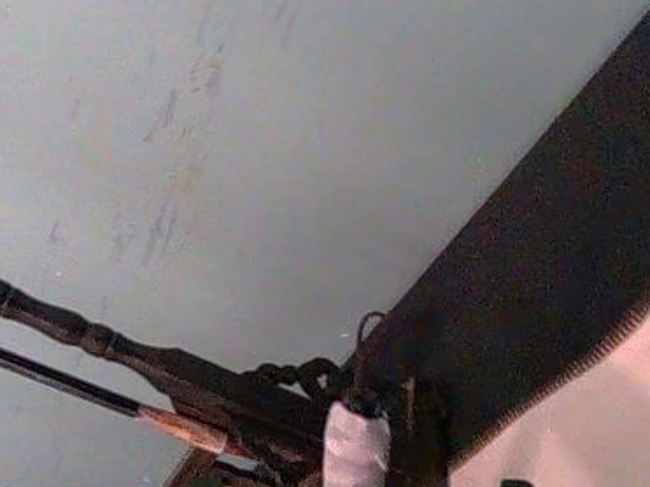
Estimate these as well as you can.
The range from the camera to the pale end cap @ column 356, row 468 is 14.7 centimetres.
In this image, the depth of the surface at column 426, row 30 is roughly 34.1 centimetres.
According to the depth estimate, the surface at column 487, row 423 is 29.2 centimetres from the camera.
